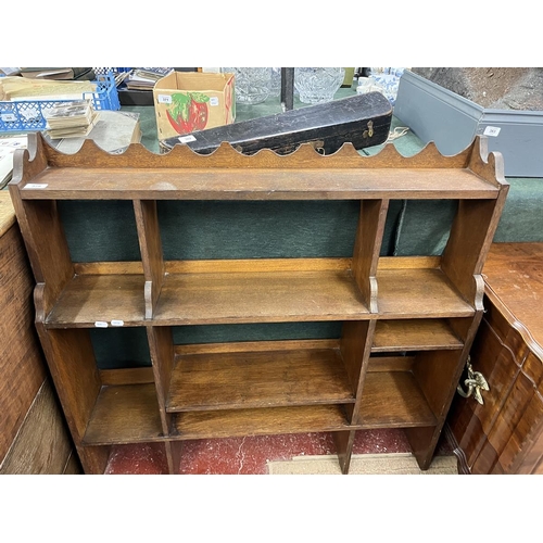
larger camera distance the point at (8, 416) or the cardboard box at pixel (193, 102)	cardboard box at pixel (193, 102)
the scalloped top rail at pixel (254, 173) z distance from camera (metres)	1.39
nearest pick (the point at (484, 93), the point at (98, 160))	point at (98, 160)
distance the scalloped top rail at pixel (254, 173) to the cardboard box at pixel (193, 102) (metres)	0.57
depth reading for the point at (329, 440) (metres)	1.84
